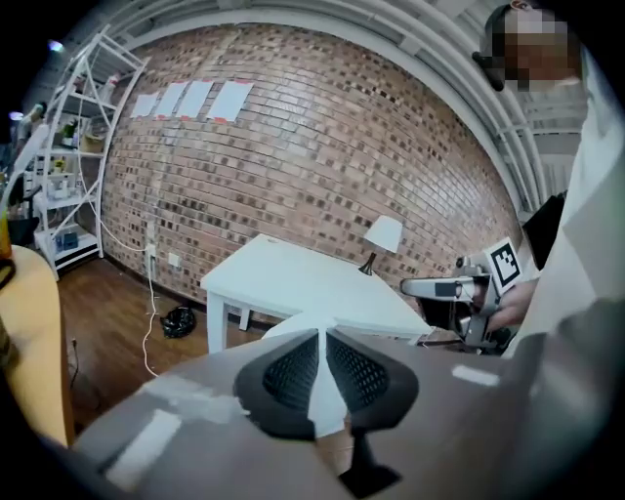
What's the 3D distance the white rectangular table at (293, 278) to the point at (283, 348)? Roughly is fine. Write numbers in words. Four hundred forty millimetres
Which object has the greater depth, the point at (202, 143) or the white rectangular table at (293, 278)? The point at (202, 143)
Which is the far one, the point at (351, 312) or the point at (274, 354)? The point at (351, 312)
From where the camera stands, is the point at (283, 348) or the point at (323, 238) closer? The point at (283, 348)
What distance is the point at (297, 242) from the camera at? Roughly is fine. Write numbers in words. Nine hundred eighteen millimetres
